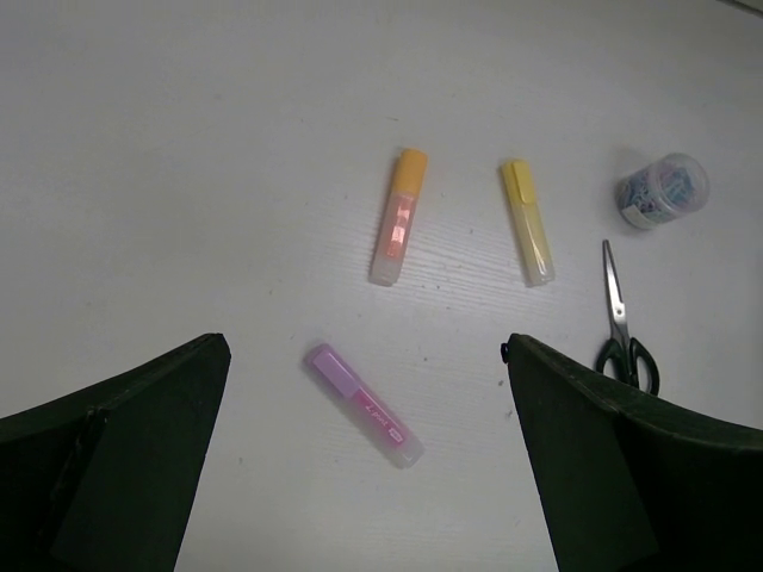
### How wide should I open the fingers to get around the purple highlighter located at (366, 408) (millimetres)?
Close to 24 millimetres.

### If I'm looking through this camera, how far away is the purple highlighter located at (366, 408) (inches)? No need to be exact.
I'd estimate 14 inches.

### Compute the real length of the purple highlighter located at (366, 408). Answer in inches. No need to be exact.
Around 5 inches, longest side.

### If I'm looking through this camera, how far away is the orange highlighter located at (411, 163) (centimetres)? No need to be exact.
Approximately 40 centimetres.

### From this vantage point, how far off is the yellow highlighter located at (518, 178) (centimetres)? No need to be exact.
I'd say 42 centimetres.

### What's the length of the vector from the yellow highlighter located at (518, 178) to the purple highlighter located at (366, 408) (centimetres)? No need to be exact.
The distance is about 24 centimetres.

